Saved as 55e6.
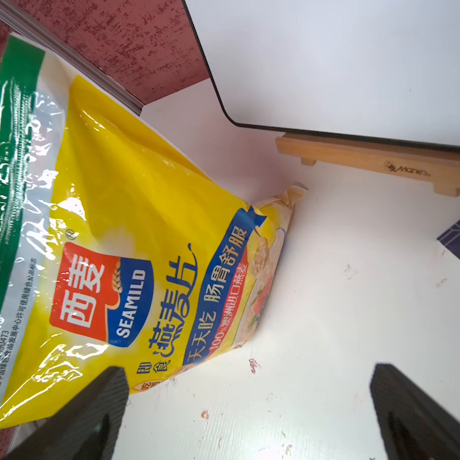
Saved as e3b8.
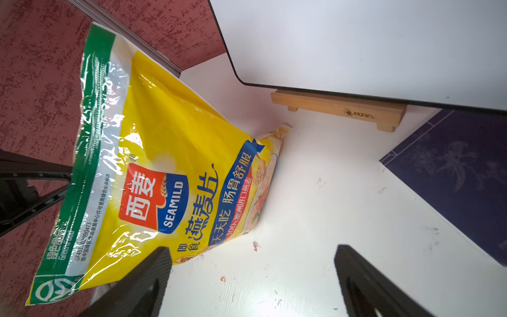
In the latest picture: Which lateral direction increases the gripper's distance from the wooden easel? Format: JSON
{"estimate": "left"}
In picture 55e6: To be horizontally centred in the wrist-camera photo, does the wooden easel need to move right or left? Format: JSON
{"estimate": "left"}
